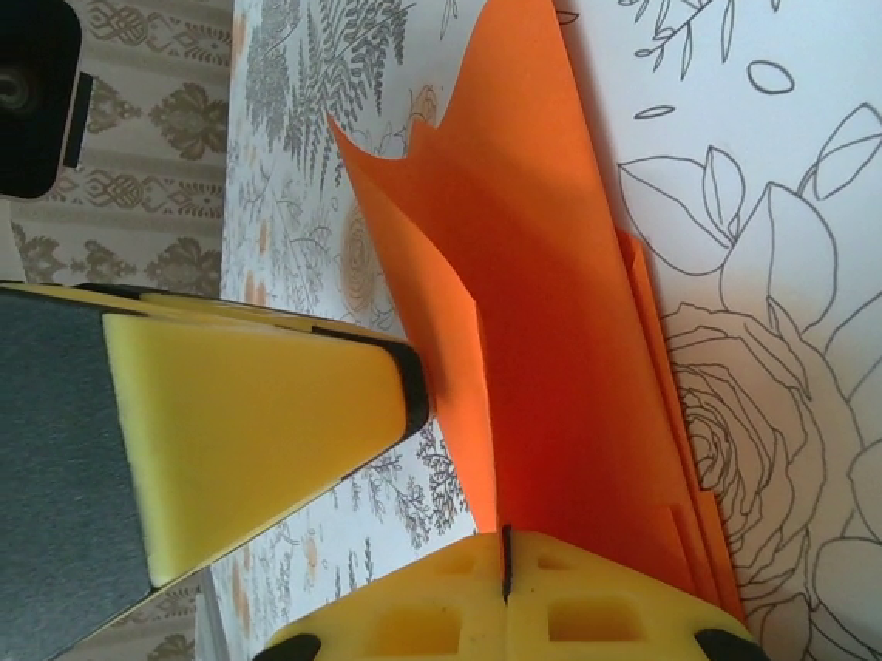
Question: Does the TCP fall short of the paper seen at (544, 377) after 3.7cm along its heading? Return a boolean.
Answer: False

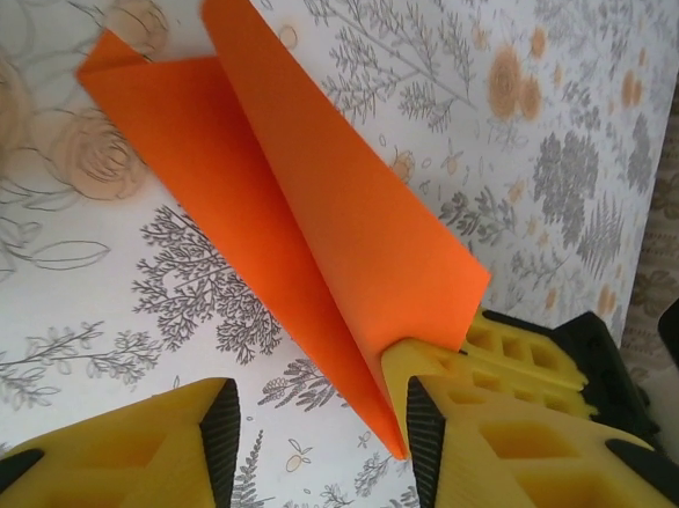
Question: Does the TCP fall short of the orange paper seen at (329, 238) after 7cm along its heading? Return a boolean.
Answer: False

